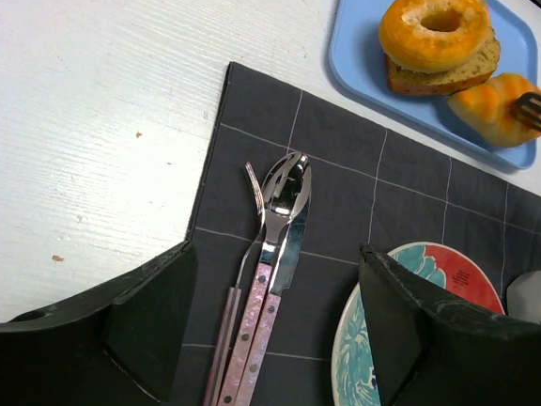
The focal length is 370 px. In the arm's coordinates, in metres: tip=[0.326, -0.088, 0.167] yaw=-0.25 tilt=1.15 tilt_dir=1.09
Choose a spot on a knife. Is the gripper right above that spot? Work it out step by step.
Knife: at (291, 246)
Spot straight below the gripper: (193, 268)
Gap right in the image ≈ 0.078 m
Gap up in the image ≈ 0.020 m
Image right, in the arm's axes = (cos(yaw), sin(yaw)) = (cos(-0.25), sin(-0.25)) = (0.969, -0.247)
Image up, in the arm's axes = (-sin(yaw), cos(yaw)) = (0.247, 0.969)
Move = gap right * image right + gap up * image up = 0.078 * (0.969, -0.247) + 0.020 * (0.247, 0.969) = (0.081, 0.000) m
Target = tip + move = (0.326, -0.088) + (0.081, 0.000) = (0.407, -0.088) m
Distance to move = sqrt(0.081^2 + 0.000^2) = 0.081 m
Lined up (within 0.02 m)? 0.081 >= 0.02, so no
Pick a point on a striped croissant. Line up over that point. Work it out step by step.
Striped croissant: at (481, 105)
Spot straight below the gripper: (193, 268)
Gap right in the image ≈ 0.269 m
Gap up in the image ≈ 0.171 m
Image right, in the arm's axes = (cos(yaw), sin(yaw)) = (cos(-0.25), sin(-0.25)) = (0.969, -0.247)
Image up, in the arm's axes = (-sin(yaw), cos(yaw)) = (0.247, 0.969)
Move = gap right * image right + gap up * image up = 0.269 * (0.969, -0.247) + 0.171 * (0.247, 0.969) = (0.303, 0.099) m
Target = tip + move = (0.326, -0.088) + (0.303, 0.099) = (0.629, 0.011) m
Distance to move = sqrt(0.303^2 + 0.099^2) = 0.319 m
Lined up before moving (within 0.02 m)? 0.319 >= 0.02, so no
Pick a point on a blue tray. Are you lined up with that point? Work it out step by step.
Blue tray: at (356, 52)
Spot straight below the gripper: (193, 268)
Gap right in the image ≈ 0.148 m
Gap up in the image ≈ 0.222 m
Image right, in the arm's axes = (cos(yaw), sin(yaw)) = (cos(-0.25), sin(-0.25)) = (0.969, -0.247)
Image up, in the arm's axes = (-sin(yaw), cos(yaw)) = (0.247, 0.969)
Move = gap right * image right + gap up * image up = 0.148 * (0.969, -0.247) + 0.222 * (0.247, 0.969) = (0.198, 0.179) m
Target = tip + move = (0.326, -0.088) + (0.198, 0.179) = (0.524, 0.091) m
Distance to move = sqrt(0.198^2 + 0.179^2) = 0.267 m
Lined up (within 0.02 m)? 0.267 >= 0.02, so no
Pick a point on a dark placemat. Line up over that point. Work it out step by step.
Dark placemat: at (385, 192)
Spot straight below the gripper: (193, 268)
Gap right in the image ≈ 0.183 m
Gap up in the image ≈ 0.081 m
Image right, in the arm's axes = (cos(yaw), sin(yaw)) = (cos(-0.25), sin(-0.25)) = (0.969, -0.247)
Image up, in the arm's axes = (-sin(yaw), cos(yaw)) = (0.247, 0.969)
Move = gap right * image right + gap up * image up = 0.183 * (0.969, -0.247) + 0.081 * (0.247, 0.969) = (0.197, 0.033) m
Target = tip + move = (0.326, -0.088) + (0.197, 0.033) = (0.523, -0.055) m
Distance to move = sqrt(0.197^2 + 0.033^2) = 0.200 m
Lined up before moving (within 0.02 m)? 0.200 >= 0.02, so no
